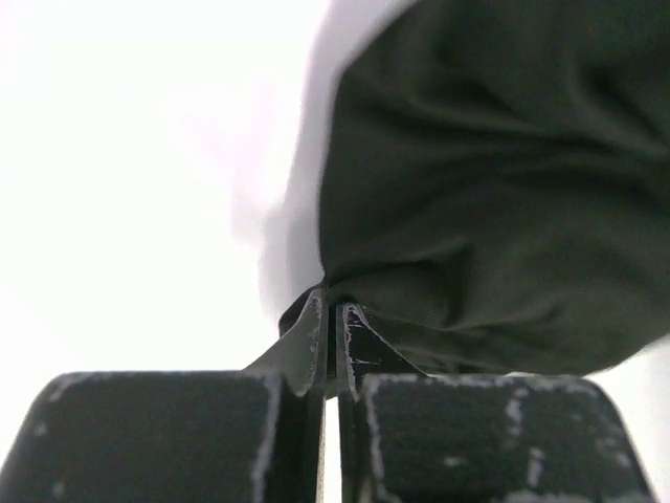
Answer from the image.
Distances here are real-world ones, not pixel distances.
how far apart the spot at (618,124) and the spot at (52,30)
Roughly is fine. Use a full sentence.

The spot at (618,124) and the spot at (52,30) sit about 22 cm from each other.

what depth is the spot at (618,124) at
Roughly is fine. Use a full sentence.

In camera coordinates, the spot at (618,124) has a depth of 16 cm.

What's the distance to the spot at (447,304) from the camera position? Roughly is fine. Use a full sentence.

In camera coordinates, the spot at (447,304) has a depth of 18 cm.

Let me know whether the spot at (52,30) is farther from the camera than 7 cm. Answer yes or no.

yes

